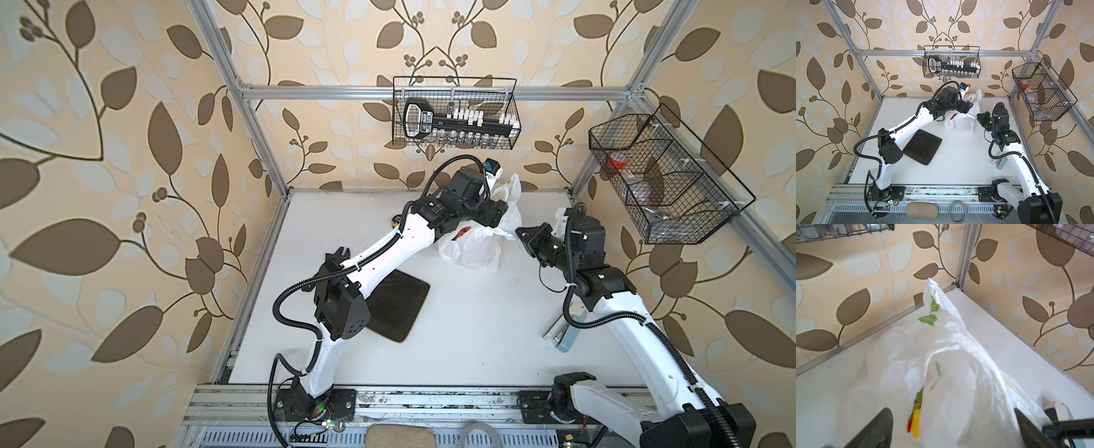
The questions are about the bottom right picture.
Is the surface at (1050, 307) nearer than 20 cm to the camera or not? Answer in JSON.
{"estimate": false}
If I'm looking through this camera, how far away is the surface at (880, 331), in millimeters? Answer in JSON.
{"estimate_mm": 472}
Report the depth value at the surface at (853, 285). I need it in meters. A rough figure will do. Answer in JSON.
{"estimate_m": 0.37}
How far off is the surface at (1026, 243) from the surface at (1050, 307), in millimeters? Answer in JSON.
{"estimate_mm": 199}
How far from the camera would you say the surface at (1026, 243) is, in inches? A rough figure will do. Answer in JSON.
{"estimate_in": 16}
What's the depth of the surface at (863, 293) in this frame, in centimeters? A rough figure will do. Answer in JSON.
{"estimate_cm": 40}
